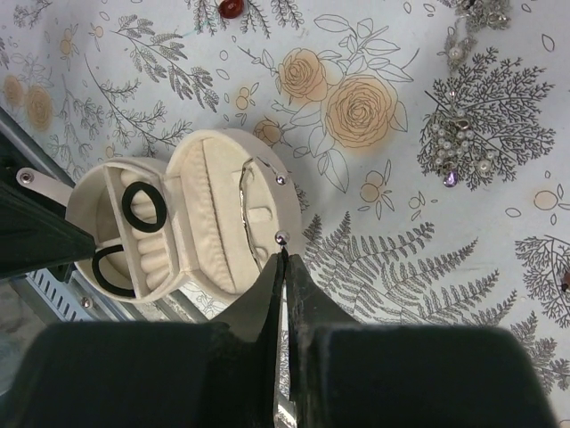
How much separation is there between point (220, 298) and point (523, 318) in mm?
166

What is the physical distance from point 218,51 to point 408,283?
0.182m

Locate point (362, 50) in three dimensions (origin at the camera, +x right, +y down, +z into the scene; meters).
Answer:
(0.039, -0.088, 0.183)

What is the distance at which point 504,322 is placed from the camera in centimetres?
17.5

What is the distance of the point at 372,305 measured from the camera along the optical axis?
20.4 centimetres

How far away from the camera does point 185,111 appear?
239mm

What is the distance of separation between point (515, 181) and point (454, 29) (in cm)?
7.7

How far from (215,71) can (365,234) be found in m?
0.140

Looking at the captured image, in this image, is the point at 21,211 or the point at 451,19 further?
the point at 21,211

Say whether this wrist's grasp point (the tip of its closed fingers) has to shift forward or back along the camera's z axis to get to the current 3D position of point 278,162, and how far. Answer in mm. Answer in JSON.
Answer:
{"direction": "forward", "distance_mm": 33}

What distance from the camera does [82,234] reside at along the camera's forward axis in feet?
0.738

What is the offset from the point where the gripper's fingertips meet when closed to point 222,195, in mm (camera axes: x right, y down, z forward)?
(-38, -31, 54)

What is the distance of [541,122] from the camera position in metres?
0.155

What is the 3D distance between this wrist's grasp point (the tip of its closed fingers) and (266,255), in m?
0.045

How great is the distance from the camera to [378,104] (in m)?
0.184

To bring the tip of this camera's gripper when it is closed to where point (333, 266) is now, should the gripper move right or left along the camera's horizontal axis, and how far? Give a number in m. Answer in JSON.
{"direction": "right", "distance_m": 0.028}

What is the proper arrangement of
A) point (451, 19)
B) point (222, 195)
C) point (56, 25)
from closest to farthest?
point (451, 19)
point (222, 195)
point (56, 25)

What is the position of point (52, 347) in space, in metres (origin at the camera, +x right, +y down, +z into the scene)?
(-0.022, 0.012, 0.032)

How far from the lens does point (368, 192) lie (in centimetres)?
19.4

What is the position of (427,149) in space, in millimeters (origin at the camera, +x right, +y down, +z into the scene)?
(71, -35, 177)

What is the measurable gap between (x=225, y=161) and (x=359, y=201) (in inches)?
3.06

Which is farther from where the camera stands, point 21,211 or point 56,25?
point 56,25

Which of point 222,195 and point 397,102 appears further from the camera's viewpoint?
point 222,195

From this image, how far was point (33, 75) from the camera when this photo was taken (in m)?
0.304

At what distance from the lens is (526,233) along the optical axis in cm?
16.4

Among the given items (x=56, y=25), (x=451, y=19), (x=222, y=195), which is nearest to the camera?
(x=451, y=19)

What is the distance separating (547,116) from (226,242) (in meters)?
0.174
